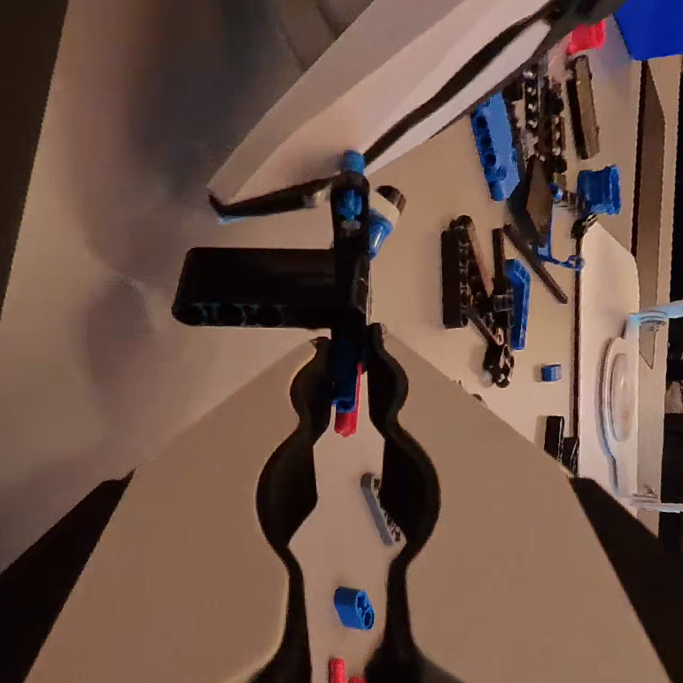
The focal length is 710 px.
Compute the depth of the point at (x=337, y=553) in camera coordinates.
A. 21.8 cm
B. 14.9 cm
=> A
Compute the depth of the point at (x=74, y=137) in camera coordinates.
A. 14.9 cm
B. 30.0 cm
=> A
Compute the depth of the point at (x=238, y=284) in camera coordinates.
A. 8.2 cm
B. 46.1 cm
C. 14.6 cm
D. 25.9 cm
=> C
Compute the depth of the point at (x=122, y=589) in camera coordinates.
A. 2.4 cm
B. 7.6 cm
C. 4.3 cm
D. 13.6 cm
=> B
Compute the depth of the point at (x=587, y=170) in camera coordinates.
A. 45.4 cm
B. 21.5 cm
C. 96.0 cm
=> A
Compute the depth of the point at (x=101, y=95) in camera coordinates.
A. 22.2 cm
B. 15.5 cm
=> B
